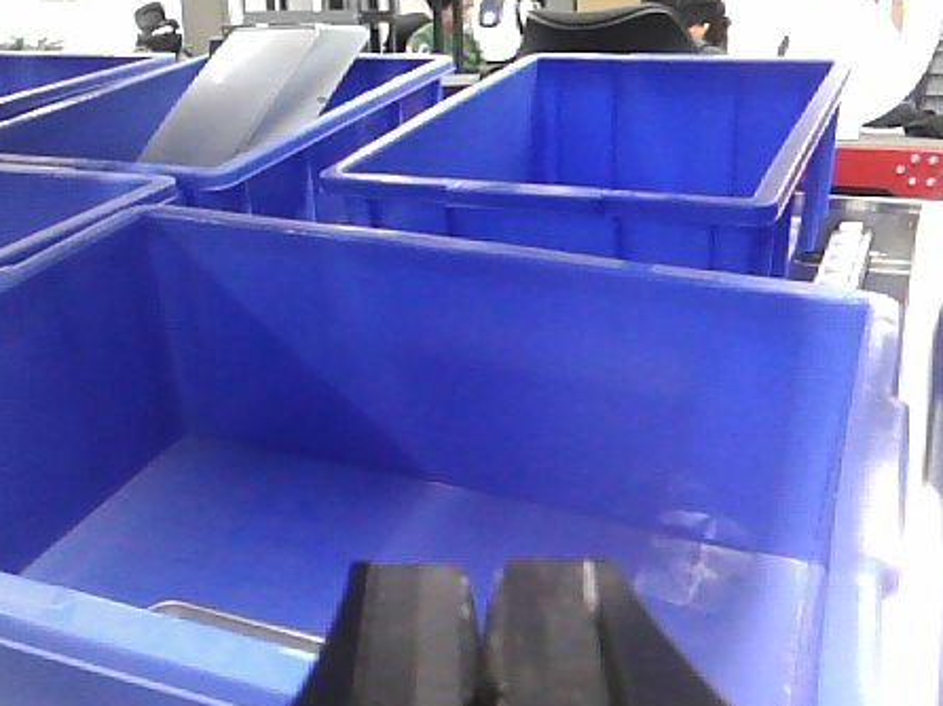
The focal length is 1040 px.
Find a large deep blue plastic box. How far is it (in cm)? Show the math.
Position in the image: (650, 159)
Endpoints: (401, 130), (832, 172)
Apparent span = √((832 - 401)² + (172 - 130)²) = 433 px
Actual span ≈ 40.3 cm
Distance = focal length · actual span / apparent span = 1040 · 40.3 / 433 = 96.8 cm
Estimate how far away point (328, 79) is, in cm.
109.0
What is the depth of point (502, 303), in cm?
60.4
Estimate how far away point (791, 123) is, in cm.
101.8
